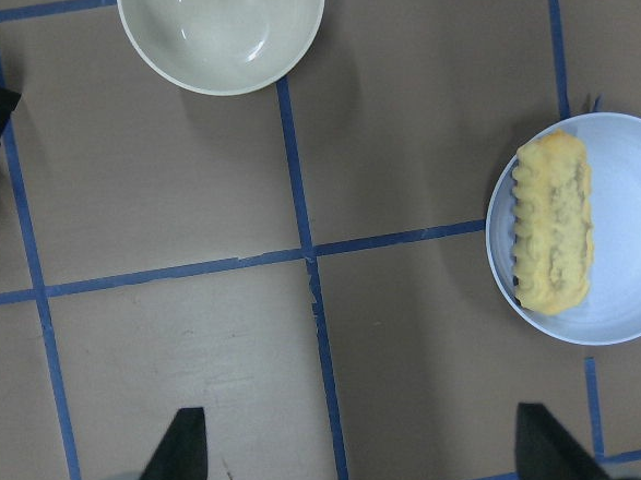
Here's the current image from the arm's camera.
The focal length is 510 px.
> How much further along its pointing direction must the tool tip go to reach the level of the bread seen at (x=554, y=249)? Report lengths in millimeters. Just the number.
246
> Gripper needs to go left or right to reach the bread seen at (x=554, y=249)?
right
